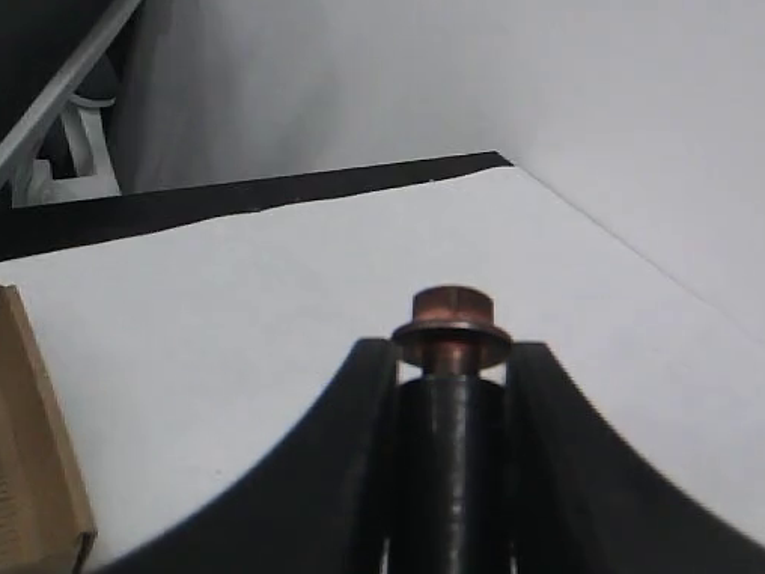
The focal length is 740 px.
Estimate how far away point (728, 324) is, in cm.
70.8
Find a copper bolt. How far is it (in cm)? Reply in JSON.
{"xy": [452, 323], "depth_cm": 11.1}
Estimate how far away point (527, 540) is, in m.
0.096
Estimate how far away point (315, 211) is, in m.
0.597
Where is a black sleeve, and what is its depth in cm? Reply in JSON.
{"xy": [449, 469], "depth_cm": 10.4}
